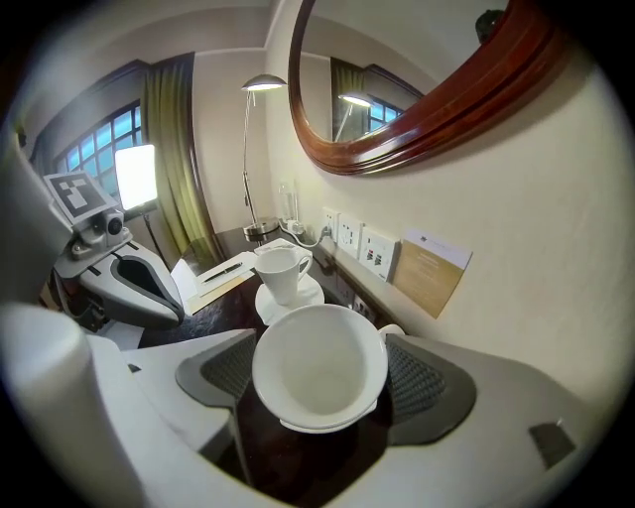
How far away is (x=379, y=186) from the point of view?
24.0cm

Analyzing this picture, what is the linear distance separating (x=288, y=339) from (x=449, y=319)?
0.223m

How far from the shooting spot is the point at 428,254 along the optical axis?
0.614 ft

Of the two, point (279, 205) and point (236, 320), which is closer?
point (236, 320)

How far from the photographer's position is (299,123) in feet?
1.349

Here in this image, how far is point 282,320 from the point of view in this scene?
9.8cm

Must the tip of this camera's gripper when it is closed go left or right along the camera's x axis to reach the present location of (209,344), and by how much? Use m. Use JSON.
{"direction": "left", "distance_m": 0.047}

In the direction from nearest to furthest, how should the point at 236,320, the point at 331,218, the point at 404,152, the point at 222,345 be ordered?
1. the point at 222,345
2. the point at 404,152
3. the point at 236,320
4. the point at 331,218

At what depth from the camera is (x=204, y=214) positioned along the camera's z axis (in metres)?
1.034

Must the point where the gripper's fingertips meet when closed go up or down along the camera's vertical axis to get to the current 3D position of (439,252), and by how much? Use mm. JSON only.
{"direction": "up", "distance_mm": 59}

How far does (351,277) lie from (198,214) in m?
1.320

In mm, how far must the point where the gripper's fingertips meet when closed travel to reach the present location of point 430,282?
191

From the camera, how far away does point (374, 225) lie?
278mm

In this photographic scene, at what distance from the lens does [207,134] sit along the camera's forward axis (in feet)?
2.594

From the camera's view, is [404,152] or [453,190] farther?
[404,152]

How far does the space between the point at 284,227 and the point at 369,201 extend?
1.598 ft

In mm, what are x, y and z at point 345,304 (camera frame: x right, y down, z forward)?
(54, 101, 306)

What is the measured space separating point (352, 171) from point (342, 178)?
0.246 feet

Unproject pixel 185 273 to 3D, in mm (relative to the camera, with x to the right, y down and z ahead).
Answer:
(-466, 58, 410)

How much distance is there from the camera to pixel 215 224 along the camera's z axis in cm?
111.5

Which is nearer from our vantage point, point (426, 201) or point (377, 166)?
point (426, 201)

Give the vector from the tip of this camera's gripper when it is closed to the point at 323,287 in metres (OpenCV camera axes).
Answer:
(0.016, 0.021, 0.249)

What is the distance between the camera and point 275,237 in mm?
606

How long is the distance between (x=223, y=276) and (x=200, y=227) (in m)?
1.058

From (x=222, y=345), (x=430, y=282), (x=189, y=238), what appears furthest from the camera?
(x=189, y=238)

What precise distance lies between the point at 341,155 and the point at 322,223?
0.745ft

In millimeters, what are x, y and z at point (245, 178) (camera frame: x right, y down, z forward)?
(-348, -367, 608)
